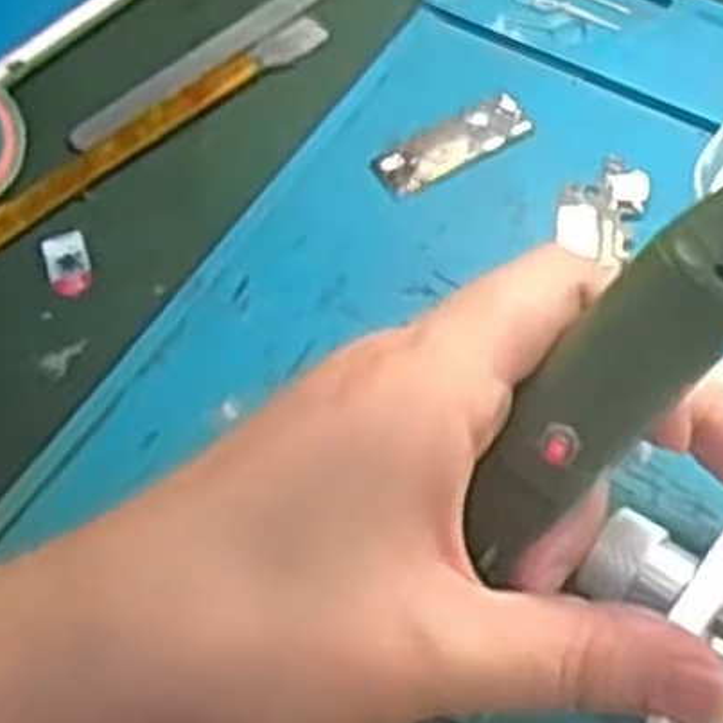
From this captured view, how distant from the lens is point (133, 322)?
365 mm

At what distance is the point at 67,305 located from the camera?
37.1cm

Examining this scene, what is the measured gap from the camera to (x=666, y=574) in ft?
0.934

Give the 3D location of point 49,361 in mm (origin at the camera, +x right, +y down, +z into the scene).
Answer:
(-77, 0, 361)

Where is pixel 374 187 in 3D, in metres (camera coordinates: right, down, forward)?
(0.004, -0.047, 0.373)

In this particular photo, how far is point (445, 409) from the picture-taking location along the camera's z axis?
25.3 centimetres

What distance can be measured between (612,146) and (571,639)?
15.9cm

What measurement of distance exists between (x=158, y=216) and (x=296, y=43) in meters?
0.067

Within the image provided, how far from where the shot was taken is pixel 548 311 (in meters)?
0.261

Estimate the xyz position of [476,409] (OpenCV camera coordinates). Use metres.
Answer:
(0.021, 0.009, 0.253)

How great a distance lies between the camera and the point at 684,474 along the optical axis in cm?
32.3

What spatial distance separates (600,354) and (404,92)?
156mm

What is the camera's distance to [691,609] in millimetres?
273

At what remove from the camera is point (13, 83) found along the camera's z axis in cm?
40.1

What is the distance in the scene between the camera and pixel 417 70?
0.389 meters

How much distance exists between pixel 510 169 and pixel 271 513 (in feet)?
0.494
